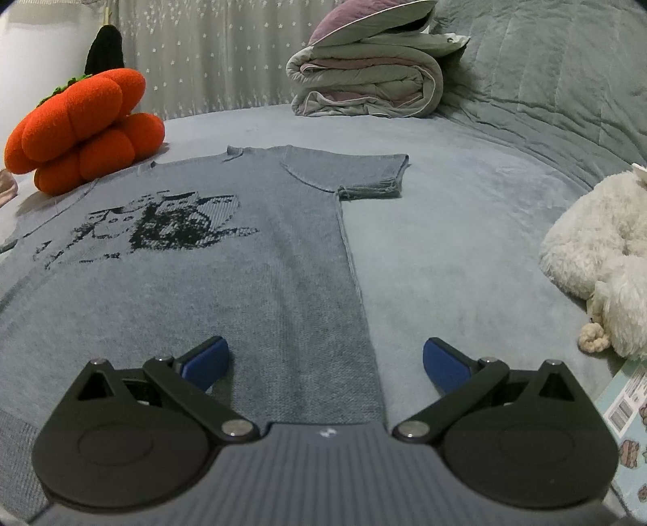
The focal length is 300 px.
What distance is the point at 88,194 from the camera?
0.362m

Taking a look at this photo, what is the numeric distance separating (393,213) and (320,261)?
0.318 ft

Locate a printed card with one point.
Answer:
(623, 409)

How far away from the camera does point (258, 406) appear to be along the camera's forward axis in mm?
112

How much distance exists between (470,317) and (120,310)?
21.2cm

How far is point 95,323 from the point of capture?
14.8cm

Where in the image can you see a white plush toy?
(599, 251)

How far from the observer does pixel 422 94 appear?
0.750 metres

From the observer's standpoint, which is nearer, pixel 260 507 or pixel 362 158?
pixel 260 507

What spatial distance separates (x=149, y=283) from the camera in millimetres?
181

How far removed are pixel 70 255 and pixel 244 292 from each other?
207 millimetres

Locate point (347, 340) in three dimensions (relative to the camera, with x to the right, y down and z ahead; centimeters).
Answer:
(1.0, 3.4, 14.4)

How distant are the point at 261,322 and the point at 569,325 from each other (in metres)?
0.184

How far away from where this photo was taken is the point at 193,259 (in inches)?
8.00

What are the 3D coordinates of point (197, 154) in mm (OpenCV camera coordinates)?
(-230, -206, 476)

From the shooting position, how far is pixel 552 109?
0.390 metres

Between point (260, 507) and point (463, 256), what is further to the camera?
point (463, 256)

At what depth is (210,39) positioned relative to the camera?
1.565 m

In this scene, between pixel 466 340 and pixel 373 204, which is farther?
pixel 373 204
